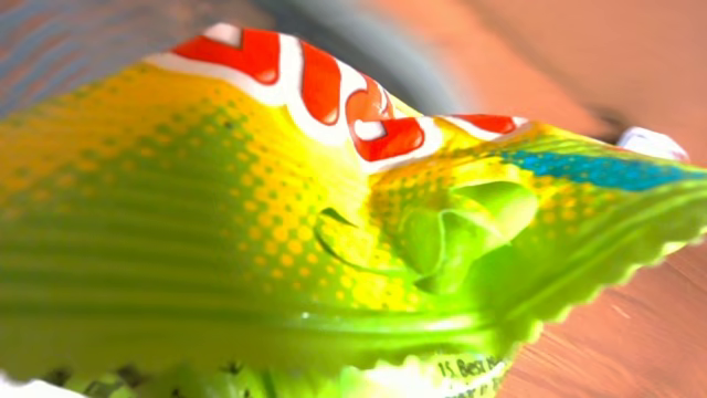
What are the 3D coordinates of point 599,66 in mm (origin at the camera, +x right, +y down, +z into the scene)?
(368, -201, 535)

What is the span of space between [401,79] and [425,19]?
9.7 cm

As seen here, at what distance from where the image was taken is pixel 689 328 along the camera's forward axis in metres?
0.671

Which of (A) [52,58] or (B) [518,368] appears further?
(B) [518,368]

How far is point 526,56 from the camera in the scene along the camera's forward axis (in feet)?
1.820

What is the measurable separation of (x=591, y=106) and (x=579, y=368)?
0.433 m

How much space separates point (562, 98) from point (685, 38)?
0.158 m

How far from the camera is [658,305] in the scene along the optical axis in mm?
644

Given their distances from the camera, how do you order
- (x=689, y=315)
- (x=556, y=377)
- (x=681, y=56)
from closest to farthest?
(x=681, y=56)
(x=556, y=377)
(x=689, y=315)

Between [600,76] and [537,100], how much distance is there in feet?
0.328

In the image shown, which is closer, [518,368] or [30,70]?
[30,70]

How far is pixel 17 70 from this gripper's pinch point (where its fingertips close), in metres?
0.433

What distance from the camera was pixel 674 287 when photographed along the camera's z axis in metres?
0.661

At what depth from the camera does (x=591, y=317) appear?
58.8 cm

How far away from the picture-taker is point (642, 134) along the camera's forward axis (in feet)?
1.742

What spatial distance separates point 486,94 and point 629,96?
0.243 metres

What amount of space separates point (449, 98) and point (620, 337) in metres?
0.508

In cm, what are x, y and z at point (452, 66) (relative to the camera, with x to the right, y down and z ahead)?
(13.8, -19.0, 50.9)

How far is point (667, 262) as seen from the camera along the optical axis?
2.149ft

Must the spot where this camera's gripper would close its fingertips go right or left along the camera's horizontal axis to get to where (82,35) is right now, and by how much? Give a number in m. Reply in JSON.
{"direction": "left", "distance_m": 0.275}

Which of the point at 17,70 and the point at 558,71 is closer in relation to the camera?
the point at 17,70

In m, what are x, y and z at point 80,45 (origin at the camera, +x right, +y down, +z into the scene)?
(-0.278, -0.156, 0.358)

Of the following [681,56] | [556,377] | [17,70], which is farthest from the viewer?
[556,377]

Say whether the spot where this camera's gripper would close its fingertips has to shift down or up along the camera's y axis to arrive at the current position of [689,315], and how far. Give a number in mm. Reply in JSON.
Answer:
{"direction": "down", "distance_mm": 184}

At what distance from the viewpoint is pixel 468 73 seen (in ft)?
1.701

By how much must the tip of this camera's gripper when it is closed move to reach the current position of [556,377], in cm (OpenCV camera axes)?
(31.7, 24.5, 46.4)

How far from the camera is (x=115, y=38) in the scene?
37.0cm
